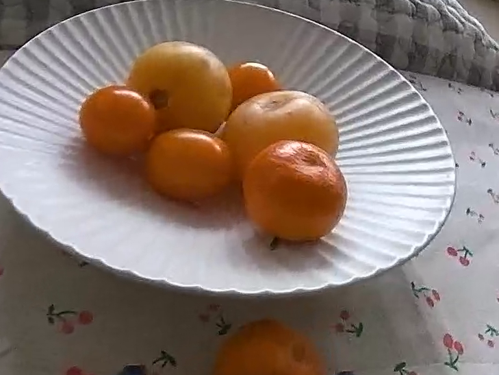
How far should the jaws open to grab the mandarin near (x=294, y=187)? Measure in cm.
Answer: 3.8
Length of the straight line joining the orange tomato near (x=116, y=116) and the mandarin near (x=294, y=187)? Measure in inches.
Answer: 3.2
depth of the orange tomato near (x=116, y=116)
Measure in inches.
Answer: 7.9
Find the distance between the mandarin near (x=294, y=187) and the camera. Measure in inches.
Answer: 6.9
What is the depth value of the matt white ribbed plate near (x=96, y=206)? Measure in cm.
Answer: 18.8
